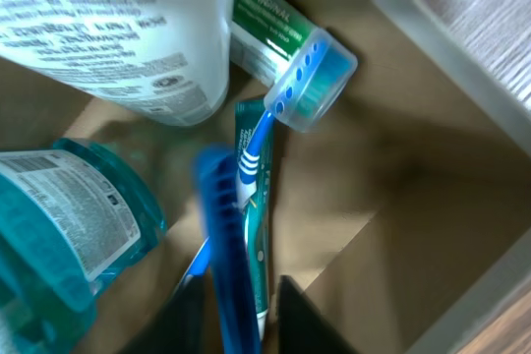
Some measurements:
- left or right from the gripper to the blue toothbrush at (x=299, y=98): Right.
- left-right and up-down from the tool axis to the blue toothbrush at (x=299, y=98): 0.023 metres right, 0.045 metres up.
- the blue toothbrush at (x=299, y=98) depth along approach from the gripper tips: 0.056 metres.
